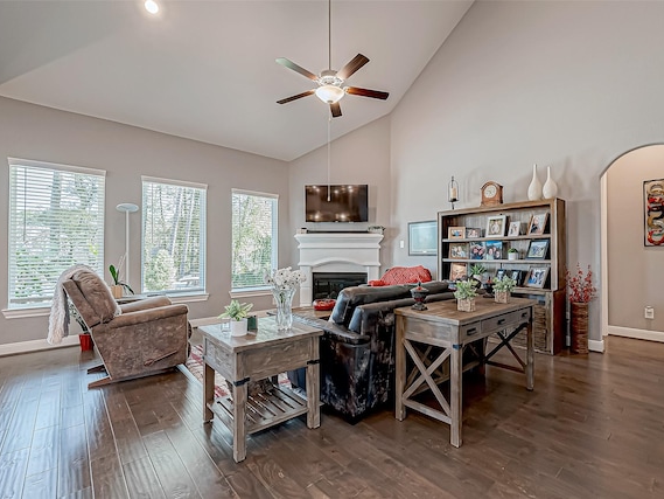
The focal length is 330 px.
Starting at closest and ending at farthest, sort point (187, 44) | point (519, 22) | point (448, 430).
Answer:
point (448, 430), point (187, 44), point (519, 22)

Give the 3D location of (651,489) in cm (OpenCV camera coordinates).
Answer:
(167, 125, 171)

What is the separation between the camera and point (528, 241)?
4.43 meters

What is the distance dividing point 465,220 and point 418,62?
277 centimetres

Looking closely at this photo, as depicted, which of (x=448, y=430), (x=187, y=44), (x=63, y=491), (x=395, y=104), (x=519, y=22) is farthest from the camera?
(x=395, y=104)

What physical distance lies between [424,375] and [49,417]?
282 cm

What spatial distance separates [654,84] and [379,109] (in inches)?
144

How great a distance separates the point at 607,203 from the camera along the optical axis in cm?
486

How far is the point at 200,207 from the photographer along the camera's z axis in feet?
18.0

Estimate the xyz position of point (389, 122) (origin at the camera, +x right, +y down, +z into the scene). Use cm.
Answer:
(111, -246, 634)

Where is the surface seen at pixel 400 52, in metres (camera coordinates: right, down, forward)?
(1.06, -3.03, 5.03)

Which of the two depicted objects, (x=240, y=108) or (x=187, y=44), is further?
(x=240, y=108)

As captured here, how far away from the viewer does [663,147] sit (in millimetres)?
4373

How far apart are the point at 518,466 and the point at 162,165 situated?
5.50 meters

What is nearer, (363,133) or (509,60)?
(509,60)

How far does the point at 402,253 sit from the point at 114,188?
467cm

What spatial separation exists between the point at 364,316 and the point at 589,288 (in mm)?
3352

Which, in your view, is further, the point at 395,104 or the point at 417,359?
the point at 395,104

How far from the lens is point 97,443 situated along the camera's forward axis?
2136 millimetres

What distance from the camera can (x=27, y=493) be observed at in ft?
5.54

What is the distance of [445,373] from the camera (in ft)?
9.22

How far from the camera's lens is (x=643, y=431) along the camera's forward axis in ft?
7.37

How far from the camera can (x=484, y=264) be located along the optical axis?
15.9ft
